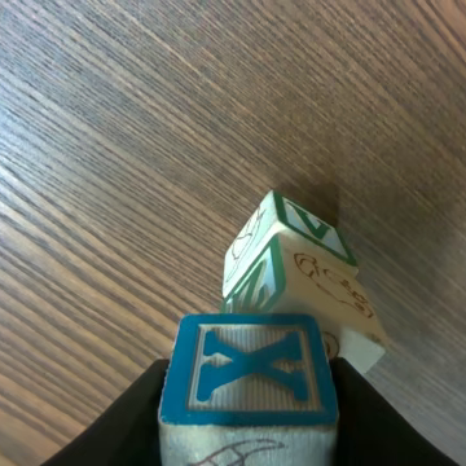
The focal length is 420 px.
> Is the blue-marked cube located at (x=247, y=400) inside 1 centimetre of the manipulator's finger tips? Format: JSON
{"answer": false}
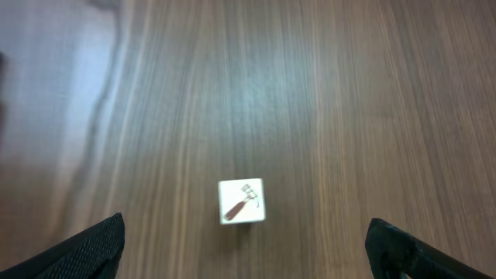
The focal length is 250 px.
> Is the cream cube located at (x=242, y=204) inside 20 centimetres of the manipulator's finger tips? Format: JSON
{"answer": true}
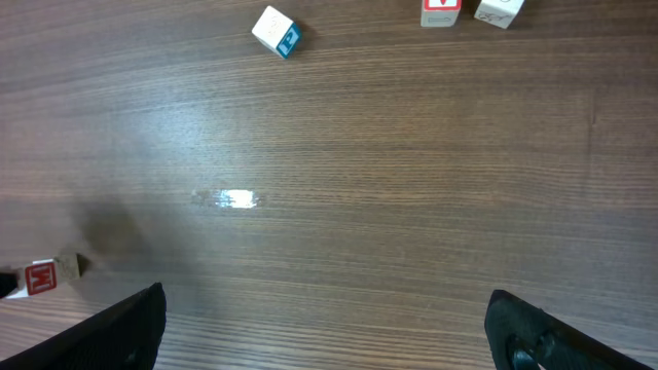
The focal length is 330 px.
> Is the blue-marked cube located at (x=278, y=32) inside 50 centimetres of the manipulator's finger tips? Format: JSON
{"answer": true}
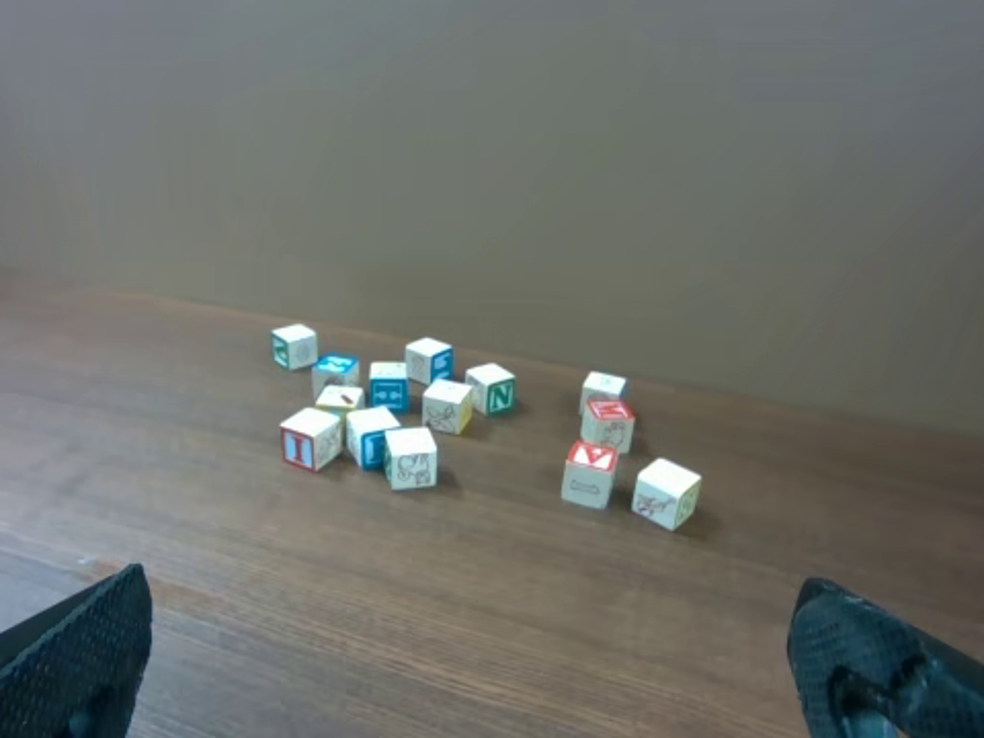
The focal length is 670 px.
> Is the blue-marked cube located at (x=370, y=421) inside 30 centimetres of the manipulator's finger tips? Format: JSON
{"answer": false}
